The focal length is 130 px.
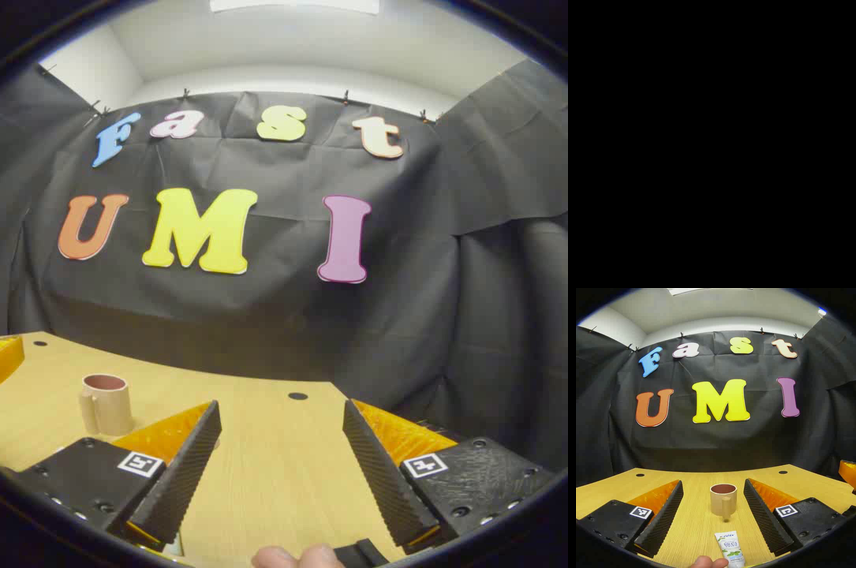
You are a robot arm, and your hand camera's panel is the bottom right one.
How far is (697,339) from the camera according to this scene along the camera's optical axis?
787 millimetres

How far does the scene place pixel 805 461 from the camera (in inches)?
25.23

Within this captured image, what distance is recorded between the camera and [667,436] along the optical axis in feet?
2.375

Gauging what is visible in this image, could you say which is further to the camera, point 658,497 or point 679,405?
point 679,405

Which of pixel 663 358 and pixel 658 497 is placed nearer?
pixel 658 497

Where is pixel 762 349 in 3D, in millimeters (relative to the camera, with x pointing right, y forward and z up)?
(381, 782, 738)

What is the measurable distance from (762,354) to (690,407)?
0.742 m

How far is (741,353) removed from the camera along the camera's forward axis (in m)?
0.777

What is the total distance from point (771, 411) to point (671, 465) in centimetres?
73.4

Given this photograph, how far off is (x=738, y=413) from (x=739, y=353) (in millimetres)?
545

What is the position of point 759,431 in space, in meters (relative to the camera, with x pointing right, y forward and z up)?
(0.264, 0.718, -0.022)

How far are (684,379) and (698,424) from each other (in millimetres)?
356

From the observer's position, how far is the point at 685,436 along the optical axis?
0.728 m

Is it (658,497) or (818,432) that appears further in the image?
(818,432)

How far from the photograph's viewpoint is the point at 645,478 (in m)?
0.517

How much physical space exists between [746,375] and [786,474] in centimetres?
73.3

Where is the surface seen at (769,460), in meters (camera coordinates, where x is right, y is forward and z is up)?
(0.339, 0.709, -0.233)

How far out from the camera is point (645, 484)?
446 mm

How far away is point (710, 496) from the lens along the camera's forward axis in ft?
1.255

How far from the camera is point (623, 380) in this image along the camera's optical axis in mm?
719

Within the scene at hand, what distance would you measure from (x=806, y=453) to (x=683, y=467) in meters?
0.802
